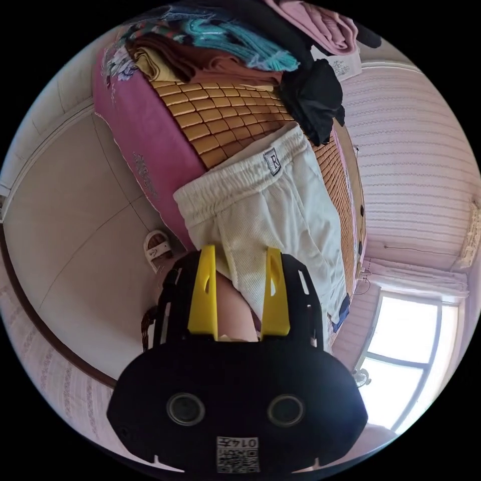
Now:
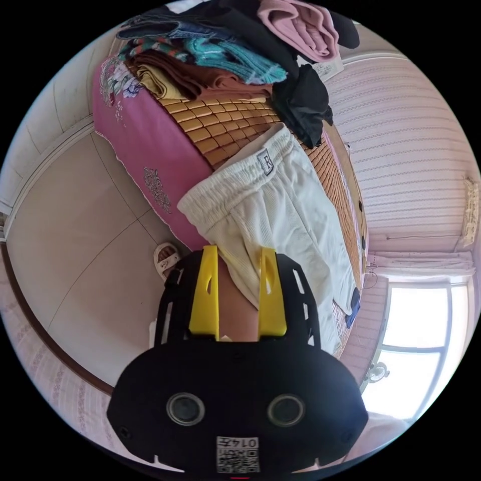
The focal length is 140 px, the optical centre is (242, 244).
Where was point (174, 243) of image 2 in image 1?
[165, 231]
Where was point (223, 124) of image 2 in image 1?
[220, 109]
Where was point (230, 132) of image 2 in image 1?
[227, 118]
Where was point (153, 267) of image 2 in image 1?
[142, 254]
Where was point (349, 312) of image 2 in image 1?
[337, 318]
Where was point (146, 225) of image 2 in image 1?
[139, 211]
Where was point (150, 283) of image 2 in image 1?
[138, 270]
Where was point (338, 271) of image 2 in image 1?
[331, 276]
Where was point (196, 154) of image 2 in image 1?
[183, 141]
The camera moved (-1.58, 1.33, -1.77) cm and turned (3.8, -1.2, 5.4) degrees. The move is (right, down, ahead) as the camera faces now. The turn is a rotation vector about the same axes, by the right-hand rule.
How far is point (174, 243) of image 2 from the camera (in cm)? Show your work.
In image 1: (165, 231)
Lens distortion: too large to triangulate
Depth by eye: about 51.1 cm
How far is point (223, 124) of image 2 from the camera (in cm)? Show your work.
In image 1: (220, 109)
Lens distortion: too large to triangulate
Depth by eye: about 17.1 cm
